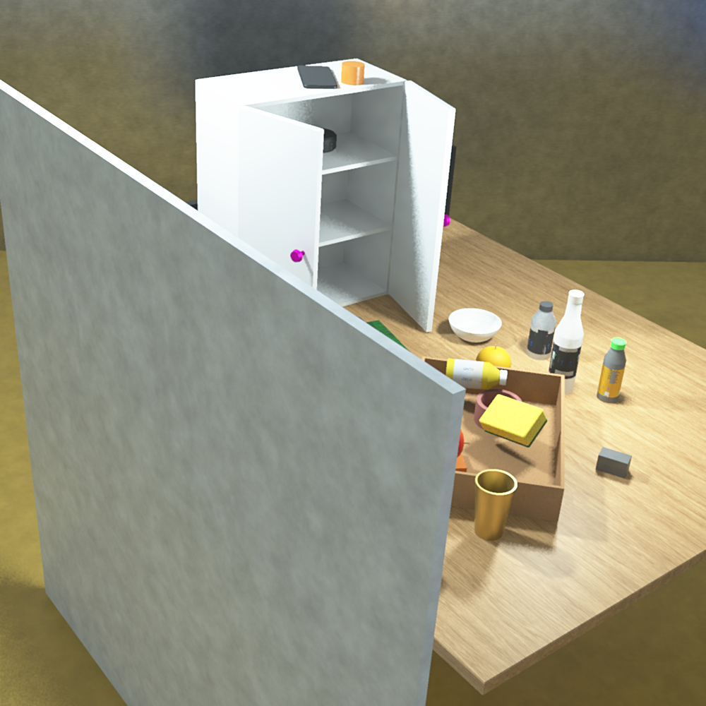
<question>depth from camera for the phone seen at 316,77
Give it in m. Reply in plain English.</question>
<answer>Roughly 2.4 m from the viewpoint.</answer>
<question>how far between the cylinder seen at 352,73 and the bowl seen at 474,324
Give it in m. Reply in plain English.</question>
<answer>About 0.7 m, straight-line.</answer>
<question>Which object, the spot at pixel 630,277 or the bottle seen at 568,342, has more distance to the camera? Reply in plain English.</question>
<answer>The spot at pixel 630,277 is more distant.</answer>
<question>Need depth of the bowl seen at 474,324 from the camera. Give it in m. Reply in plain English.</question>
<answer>That's 2.6 m.</answer>
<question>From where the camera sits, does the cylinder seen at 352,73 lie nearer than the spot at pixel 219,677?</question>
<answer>No.</answer>
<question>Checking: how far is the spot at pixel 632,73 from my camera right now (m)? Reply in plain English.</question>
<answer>That's 4.5 m.</answer>
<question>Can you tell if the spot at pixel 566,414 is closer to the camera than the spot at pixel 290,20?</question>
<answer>Yes.</answer>
